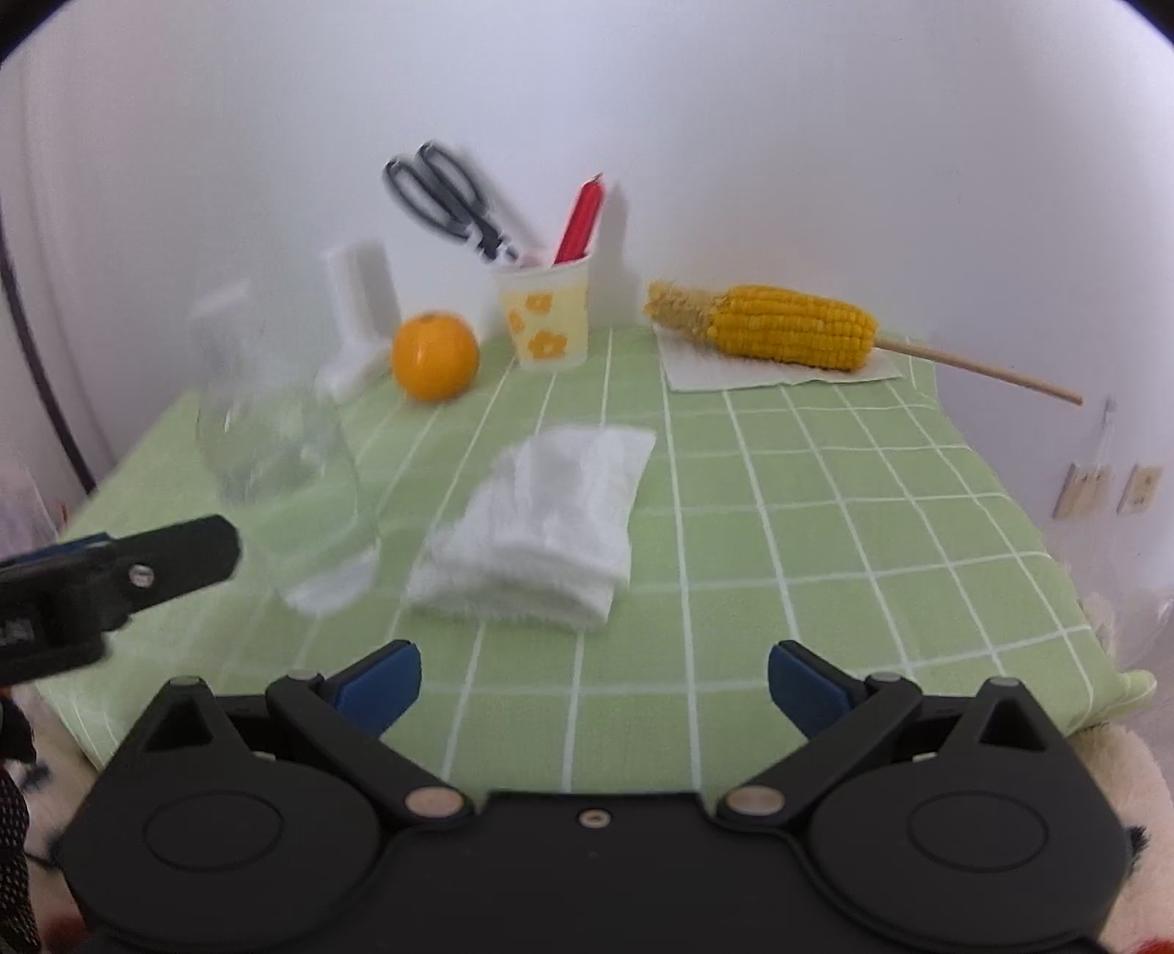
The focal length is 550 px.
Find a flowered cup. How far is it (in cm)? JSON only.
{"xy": [544, 303], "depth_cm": 33.7}
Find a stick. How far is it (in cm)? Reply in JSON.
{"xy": [882, 343], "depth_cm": 34.0}
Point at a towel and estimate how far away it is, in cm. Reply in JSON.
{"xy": [540, 544], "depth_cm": 18.6}
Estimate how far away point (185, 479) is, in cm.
32.5
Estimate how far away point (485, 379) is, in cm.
37.9
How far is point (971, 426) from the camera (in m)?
0.458
